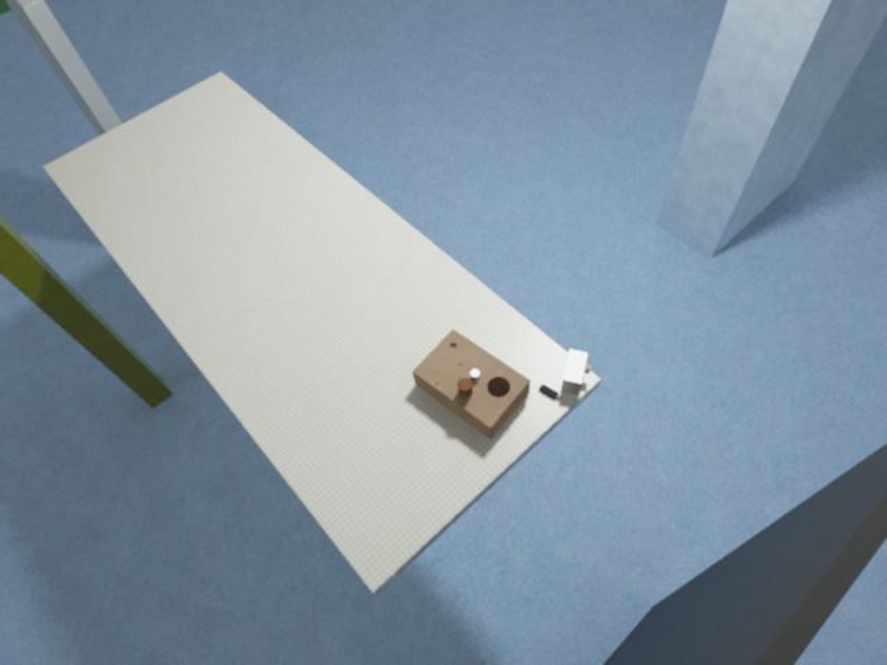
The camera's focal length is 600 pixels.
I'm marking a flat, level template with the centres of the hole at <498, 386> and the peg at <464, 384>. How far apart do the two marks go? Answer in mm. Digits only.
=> 59
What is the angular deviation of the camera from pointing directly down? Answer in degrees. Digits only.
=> 33
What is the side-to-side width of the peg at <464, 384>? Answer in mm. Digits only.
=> 25
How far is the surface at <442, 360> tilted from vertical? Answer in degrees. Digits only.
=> 90
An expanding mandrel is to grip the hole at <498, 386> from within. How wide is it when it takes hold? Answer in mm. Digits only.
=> 41
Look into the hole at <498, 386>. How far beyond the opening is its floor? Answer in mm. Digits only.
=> 37
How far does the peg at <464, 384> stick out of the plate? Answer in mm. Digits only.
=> 30
